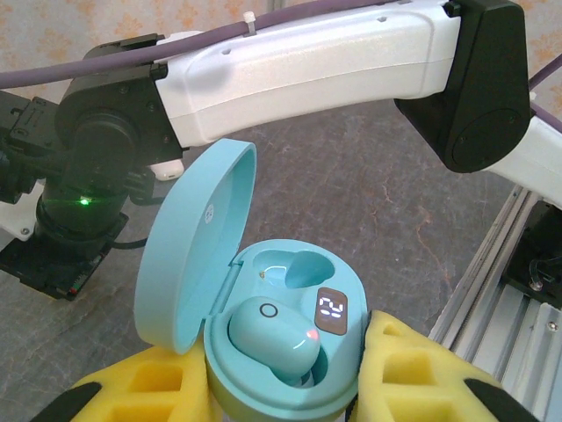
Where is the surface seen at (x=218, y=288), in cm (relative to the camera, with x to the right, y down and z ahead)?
(-1.5, 2.0, 9.0)

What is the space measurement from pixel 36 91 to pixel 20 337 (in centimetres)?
45.6

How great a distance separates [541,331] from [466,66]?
349mm

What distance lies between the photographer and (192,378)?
2.48 inches

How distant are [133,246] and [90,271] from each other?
0.316 feet

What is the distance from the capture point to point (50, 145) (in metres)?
0.214

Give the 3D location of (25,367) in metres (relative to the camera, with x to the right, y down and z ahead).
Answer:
(-0.235, 0.146, 0.321)

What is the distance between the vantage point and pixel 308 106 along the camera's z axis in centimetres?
22.2

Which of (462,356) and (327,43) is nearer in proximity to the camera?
(327,43)

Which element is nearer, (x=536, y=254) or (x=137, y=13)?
(x=536, y=254)

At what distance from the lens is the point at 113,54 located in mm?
184

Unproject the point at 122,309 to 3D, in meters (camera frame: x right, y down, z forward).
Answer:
(-0.166, 0.105, 0.369)

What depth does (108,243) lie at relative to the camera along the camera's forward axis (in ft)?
1.056

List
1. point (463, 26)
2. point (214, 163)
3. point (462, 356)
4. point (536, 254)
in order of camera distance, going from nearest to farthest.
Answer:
1. point (214, 163)
2. point (463, 26)
3. point (462, 356)
4. point (536, 254)

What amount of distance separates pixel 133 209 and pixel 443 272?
418 millimetres

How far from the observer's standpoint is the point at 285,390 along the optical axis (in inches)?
2.69

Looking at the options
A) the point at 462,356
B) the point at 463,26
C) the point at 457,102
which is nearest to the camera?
the point at 463,26

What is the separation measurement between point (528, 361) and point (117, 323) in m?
0.437

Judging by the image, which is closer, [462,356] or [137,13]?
[462,356]

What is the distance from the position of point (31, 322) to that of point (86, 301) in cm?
5.3

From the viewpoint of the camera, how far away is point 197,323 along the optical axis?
0.247 feet

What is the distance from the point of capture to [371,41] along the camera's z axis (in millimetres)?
200

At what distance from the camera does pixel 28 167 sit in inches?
8.64
